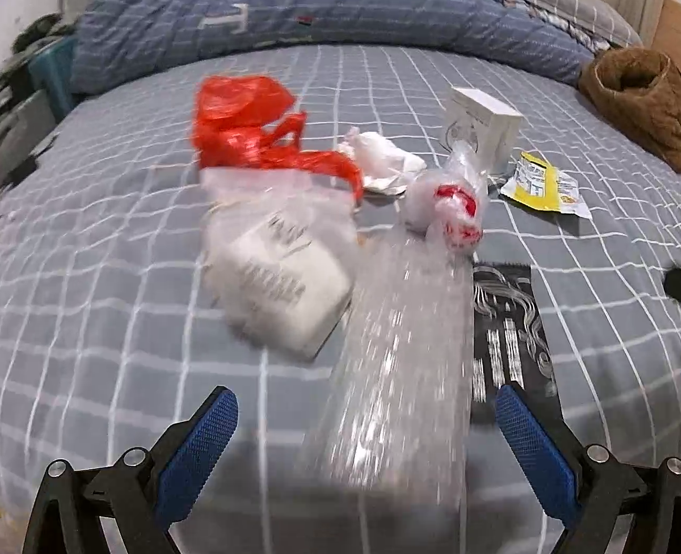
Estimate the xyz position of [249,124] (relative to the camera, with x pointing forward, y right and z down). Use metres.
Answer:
(0.236, -0.075, -0.125)

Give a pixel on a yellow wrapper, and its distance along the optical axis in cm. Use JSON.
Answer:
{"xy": [542, 188], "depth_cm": 25.9}

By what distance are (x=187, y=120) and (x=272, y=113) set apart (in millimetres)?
234

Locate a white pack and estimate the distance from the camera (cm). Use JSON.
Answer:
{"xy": [279, 272], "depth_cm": 15.8}

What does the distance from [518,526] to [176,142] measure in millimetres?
476

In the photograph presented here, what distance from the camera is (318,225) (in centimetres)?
18.3

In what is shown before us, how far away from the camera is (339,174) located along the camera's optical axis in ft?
0.769

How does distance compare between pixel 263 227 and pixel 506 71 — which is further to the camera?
pixel 506 71

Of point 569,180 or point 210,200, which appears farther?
point 569,180

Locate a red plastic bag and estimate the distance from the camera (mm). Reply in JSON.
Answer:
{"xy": [247, 119], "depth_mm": 233}

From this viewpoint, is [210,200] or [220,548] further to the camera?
[210,200]

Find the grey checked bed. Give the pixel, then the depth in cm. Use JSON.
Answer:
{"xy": [105, 293], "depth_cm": 19.4}

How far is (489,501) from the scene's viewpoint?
0.118 metres

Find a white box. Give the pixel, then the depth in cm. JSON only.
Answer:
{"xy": [484, 125], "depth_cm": 24.8}

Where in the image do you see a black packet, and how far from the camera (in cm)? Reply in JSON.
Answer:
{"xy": [505, 335], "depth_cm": 17.1}

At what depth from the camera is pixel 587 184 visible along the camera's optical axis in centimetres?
28.6

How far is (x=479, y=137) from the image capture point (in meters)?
0.260

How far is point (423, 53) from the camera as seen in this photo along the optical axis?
635 mm

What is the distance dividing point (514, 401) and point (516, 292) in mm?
127

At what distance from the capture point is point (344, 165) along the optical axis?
231mm

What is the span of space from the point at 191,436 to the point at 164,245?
190 mm

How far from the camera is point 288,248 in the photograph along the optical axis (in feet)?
0.537

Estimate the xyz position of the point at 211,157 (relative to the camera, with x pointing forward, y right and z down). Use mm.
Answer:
(244, -109, -101)
